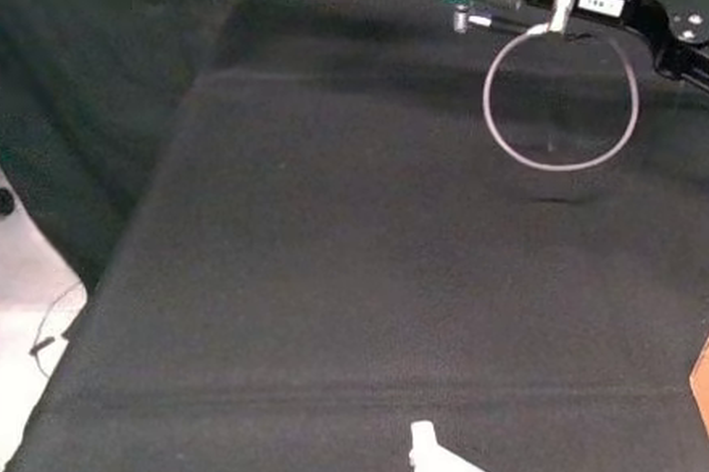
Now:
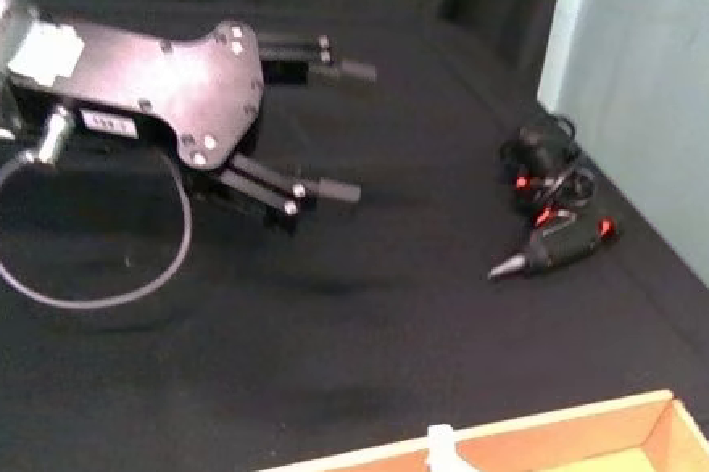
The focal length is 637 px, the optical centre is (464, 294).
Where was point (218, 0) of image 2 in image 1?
out of view
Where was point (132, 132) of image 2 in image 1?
[617, 12]
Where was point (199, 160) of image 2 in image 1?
[687, 34]
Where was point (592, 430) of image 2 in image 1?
out of view
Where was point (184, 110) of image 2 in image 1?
out of view
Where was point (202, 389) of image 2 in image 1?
[631, 258]
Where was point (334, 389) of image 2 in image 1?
out of view
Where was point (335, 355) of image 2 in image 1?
out of view
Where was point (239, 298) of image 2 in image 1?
[648, 188]
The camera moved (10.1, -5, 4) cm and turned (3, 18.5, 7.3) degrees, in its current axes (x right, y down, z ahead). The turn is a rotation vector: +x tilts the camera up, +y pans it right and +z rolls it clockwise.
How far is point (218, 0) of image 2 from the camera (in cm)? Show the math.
Match in image 1: out of view, so can't triangulate
Depth ≈ 72.0 cm
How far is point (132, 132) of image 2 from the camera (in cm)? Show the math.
Match in image 1: (617, 12)
Lens distortion: small
Without the rotation = (617, 12) rotated by (-3, -18.5, -7.3) degrees = (374, 52)
Disparity in x = 374 - 132 = 242 px
Pixels from centre = 374 - 464 = -90 px
Depth = (focal length · move right - pixels from centre · move ahead) / disparity = (637 · 10.1 - (-90) · 4) / 242 = (6433.7 - (-360)) / 242 = 6793.7 / 242 = 28.1 cm
